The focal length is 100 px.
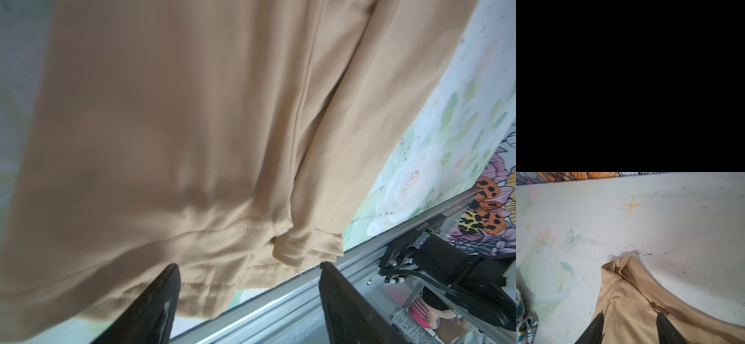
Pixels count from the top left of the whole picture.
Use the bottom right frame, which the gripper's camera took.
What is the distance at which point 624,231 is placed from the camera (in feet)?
0.588

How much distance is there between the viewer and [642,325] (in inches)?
5.71

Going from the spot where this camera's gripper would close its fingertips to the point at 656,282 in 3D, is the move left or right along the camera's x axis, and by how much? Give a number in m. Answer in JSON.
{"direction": "right", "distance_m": 0.041}

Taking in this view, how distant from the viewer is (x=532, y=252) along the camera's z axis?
0.276m

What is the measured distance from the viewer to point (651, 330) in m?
0.140

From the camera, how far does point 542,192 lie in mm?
289

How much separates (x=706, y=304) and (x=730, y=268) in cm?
5.2

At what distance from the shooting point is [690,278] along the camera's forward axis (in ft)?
0.437

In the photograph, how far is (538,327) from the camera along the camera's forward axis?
23.2 cm

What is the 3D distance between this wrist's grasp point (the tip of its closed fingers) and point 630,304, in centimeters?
6.7

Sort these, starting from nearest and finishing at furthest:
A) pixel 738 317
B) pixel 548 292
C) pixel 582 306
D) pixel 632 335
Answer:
pixel 738 317
pixel 632 335
pixel 582 306
pixel 548 292

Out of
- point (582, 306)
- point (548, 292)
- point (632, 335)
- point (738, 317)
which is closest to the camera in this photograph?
point (738, 317)

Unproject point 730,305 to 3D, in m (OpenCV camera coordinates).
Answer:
(0.123, 0.055, 0.115)

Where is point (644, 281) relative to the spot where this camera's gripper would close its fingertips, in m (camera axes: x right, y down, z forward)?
(0.023, -0.020, 0.062)

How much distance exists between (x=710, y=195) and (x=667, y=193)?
0.058 metres

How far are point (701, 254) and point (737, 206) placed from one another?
0.227 feet

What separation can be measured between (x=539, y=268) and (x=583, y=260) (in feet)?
0.501

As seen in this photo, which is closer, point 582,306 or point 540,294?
point 582,306

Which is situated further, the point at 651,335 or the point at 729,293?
the point at 651,335

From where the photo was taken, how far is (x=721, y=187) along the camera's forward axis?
13.5 cm

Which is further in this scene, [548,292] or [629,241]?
[548,292]

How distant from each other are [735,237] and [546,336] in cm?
39.4

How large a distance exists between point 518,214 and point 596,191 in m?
0.316

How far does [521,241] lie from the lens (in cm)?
30.3

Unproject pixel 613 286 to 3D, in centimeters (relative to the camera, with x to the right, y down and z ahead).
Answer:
(-3.0, 4.8, 16.7)

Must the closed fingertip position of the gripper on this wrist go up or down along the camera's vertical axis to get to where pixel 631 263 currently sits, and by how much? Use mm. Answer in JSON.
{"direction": "up", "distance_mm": 46}

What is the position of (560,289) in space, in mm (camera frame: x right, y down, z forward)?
(-160, 68, 219)
